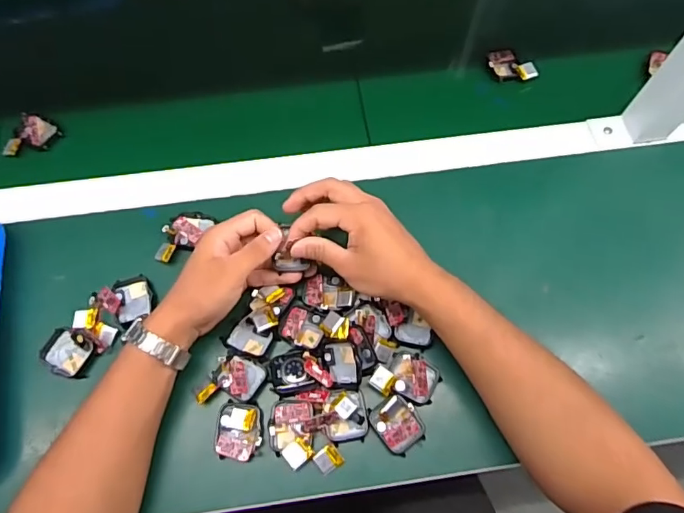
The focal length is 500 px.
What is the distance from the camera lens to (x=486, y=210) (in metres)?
0.526

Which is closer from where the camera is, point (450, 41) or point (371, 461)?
point (371, 461)

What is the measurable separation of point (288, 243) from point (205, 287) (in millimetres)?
80

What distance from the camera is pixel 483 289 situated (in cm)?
51.3

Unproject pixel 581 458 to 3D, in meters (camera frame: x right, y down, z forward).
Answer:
(0.175, 0.148, 0.366)

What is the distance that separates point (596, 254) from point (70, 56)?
1.113 meters

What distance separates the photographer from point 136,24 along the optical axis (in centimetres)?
110.9

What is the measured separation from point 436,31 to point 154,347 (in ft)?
2.884

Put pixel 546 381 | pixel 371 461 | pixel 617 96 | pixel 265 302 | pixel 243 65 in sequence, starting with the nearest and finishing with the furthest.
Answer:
1. pixel 546 381
2. pixel 371 461
3. pixel 265 302
4. pixel 617 96
5. pixel 243 65

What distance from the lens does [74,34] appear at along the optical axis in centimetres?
106.6

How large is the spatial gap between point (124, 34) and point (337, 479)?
108.6cm

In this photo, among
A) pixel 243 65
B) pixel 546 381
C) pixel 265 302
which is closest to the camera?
pixel 546 381

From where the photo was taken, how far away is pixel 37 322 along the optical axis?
0.473 meters

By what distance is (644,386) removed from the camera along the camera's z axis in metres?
0.458

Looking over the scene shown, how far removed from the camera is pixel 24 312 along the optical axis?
47.3cm

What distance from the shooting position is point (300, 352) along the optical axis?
45.8cm

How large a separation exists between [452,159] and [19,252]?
448mm

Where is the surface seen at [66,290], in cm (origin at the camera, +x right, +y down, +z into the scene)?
(-27.1, 3.3, 49.2)

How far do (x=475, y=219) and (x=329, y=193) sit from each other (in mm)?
170

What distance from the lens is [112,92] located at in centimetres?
117.9

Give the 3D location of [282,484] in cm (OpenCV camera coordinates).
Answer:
(-5.0, 19.3, 42.4)

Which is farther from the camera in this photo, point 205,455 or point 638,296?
point 638,296

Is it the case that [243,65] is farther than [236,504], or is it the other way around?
[243,65]
